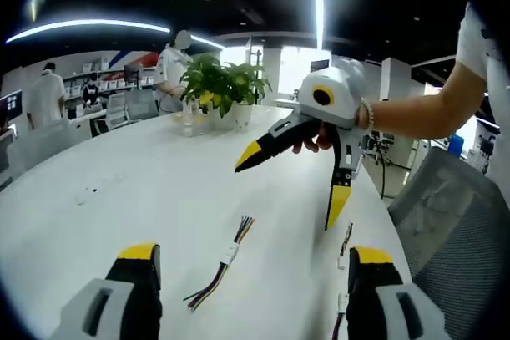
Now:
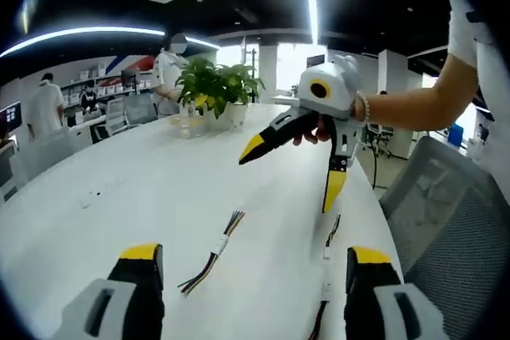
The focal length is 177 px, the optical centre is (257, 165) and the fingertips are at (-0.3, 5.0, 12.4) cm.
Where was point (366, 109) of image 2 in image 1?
[370, 117]
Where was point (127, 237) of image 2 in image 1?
[126, 235]
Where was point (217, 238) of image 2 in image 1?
[227, 247]
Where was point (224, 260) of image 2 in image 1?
[233, 269]
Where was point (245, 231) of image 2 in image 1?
[255, 238]
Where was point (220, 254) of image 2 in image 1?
[230, 263]
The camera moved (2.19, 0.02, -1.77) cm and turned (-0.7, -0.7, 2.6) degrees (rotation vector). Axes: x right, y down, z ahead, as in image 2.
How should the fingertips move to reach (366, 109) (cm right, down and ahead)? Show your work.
Match in image 1: (370, 117)
Lens distortion: too large to triangulate
Depth by eye ≈ 23.1 cm
Right of the camera ≈ 17.1 cm
Down from the camera ≈ -9.0 cm
From the fingertips = (right, down, depth) − fingertips = (17.1, -9.0, 23.1) − (-0.3, 5.0, 12.4) = (17.4, -14.0, 10.7) cm
Between the fingers? no
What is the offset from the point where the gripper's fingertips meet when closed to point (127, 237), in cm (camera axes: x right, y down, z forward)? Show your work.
Match in image 1: (126, 235)
Lens distortion: too large to triangulate
Depth by eye ≈ 19.8 cm
Right of the camera ≈ -19.9 cm
Down from the camera ≈ 11.0 cm
From the fingertips = (right, down, depth) − fingertips = (-19.9, 11.0, 19.8) − (-0.3, 5.0, 12.4) = (-19.6, 6.0, 7.4) cm
Between the fingers? no
